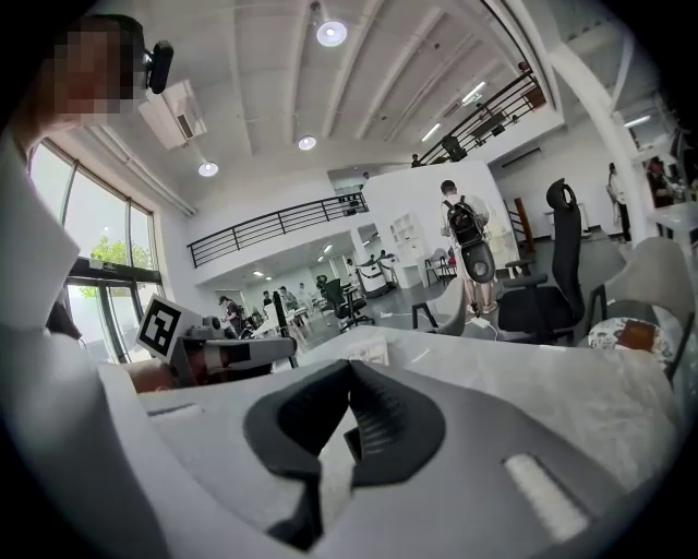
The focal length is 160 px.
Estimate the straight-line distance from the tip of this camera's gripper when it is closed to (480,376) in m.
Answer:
0.42

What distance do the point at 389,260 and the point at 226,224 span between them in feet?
17.56

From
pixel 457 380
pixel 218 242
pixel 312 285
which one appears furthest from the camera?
pixel 312 285

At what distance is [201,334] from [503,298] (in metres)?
1.70

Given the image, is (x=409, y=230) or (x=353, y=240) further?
(x=353, y=240)

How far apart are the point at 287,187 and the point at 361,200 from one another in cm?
279.2

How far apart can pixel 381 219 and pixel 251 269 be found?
469.8 centimetres

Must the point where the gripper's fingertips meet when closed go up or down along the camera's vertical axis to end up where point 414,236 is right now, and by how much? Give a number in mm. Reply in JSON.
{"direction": "up", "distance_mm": 1158}

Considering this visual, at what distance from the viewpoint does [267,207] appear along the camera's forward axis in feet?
15.64

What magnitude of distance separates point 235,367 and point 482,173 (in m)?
3.81

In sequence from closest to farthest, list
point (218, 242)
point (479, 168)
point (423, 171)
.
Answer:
point (479, 168), point (423, 171), point (218, 242)

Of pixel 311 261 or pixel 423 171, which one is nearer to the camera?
pixel 423 171

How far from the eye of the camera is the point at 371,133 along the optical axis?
18.699ft

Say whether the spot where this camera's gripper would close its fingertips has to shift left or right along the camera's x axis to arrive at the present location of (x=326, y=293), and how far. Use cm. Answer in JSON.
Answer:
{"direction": "left", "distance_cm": 44.8}

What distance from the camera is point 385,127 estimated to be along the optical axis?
17.920ft

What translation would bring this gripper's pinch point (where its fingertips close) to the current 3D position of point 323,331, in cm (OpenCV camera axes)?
(-58.6, 112.8, 345.4)

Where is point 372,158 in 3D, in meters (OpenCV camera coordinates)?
(0.954, -5.068, 6.056)

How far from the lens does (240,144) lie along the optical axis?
3814 mm

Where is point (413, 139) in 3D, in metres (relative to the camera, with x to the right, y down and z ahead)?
(3.178, -6.924, 6.442)

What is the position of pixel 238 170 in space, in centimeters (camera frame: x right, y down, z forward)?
(-383.6, -370.3, 443.0)

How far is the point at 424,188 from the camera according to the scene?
11.328 feet

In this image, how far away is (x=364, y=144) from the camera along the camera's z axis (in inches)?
234.16

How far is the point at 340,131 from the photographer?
527.7 centimetres

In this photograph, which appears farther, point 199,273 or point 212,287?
point 212,287

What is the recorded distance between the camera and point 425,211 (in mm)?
3670

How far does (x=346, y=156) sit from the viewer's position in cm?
569.6

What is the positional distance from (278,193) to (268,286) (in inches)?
137.84
